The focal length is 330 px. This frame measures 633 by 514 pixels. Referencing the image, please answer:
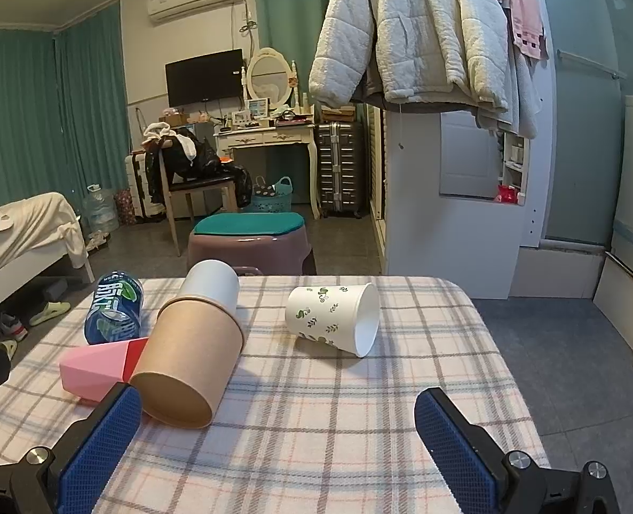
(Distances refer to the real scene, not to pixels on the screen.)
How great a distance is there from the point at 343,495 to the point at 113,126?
3717 mm

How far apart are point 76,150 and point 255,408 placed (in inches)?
157.98

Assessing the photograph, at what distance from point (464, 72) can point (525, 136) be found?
0.414m

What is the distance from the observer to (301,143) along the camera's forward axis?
8.092ft

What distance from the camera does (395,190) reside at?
4.020ft

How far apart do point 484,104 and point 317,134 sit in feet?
5.082

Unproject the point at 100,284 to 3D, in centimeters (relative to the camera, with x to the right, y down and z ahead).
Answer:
(-27.1, 2.9, 35.0)

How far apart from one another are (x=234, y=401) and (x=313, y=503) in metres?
0.122

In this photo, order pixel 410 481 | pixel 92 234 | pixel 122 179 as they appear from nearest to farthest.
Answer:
1. pixel 410 481
2. pixel 92 234
3. pixel 122 179

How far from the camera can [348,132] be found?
2.217 meters

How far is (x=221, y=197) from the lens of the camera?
9.325 ft

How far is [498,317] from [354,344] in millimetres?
1217

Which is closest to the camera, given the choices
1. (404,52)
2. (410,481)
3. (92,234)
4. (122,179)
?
(410,481)

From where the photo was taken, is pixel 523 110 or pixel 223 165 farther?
pixel 223 165

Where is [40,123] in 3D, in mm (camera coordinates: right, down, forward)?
(-2849, -1559, 2369)

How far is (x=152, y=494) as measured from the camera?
17.1 cm

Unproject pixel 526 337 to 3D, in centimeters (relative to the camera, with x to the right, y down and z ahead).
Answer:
(85.2, 29.0, 109.8)

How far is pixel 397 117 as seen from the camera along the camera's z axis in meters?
1.110

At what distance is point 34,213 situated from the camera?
3.933ft

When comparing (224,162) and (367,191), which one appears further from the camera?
(367,191)

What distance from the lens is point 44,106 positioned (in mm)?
2368

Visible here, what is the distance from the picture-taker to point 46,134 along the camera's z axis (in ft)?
8.179

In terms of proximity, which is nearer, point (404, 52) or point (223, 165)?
point (404, 52)
